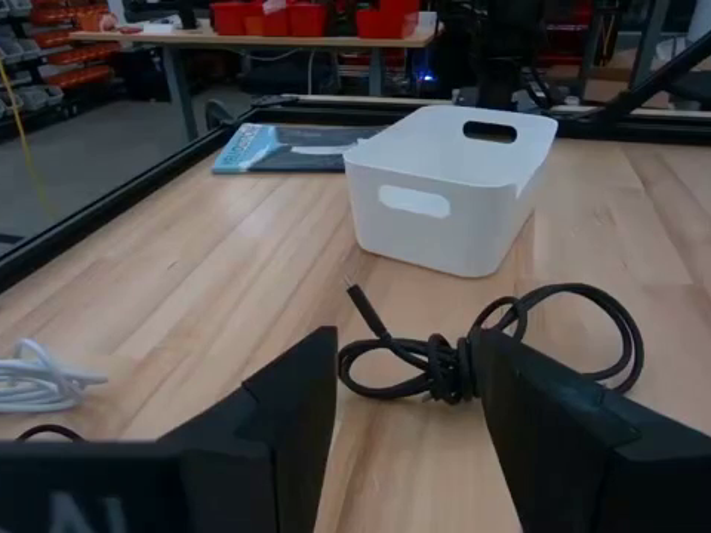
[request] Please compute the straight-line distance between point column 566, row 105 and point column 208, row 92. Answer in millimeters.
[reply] ~4092 millimeters.
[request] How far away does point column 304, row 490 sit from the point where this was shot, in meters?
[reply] ~0.074 meters.
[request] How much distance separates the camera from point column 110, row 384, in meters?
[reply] ~0.292 meters.
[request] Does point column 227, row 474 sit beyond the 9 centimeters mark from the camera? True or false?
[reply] False.
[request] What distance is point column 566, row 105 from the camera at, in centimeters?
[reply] ~72.9 centimeters.
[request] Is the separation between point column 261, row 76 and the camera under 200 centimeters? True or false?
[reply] False.
